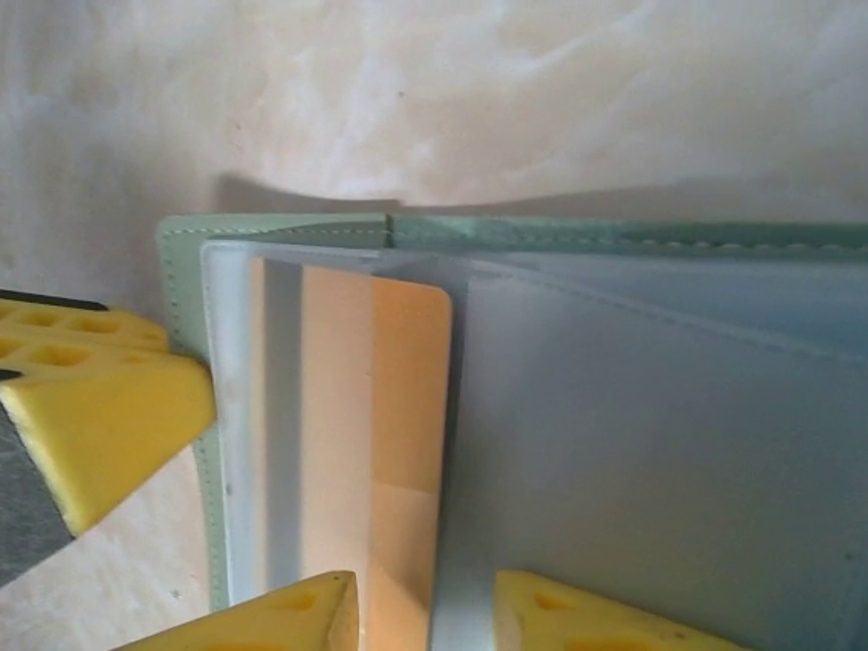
How should I move, left or right, to get my gripper in line with the wallet at pixel (676, 434)?
Right
wrist camera vertical offset from the gripper's centerline to the wallet at pixel (676, 434)
Up 3.4cm
